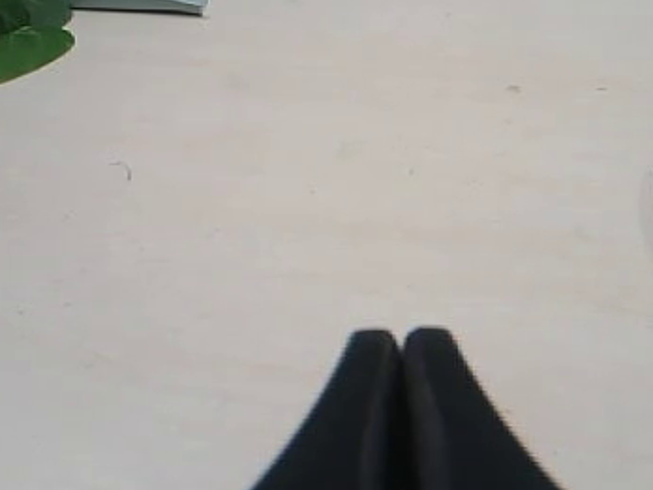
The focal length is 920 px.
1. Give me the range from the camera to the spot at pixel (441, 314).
~37.4 cm.
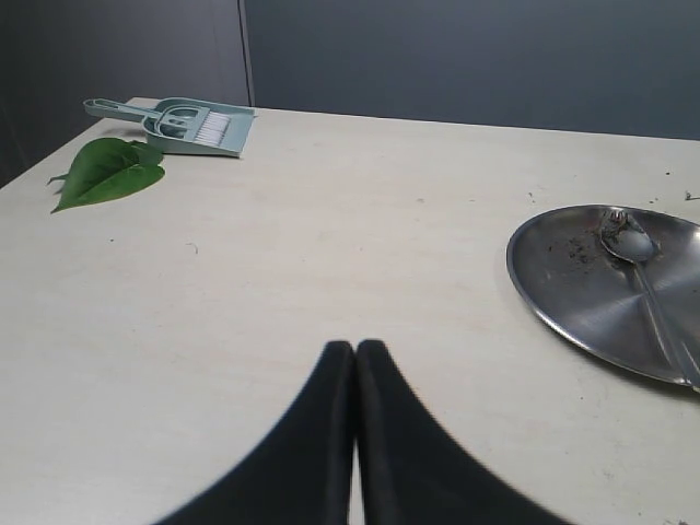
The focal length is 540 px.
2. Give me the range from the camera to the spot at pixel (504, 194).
~53.3 cm.
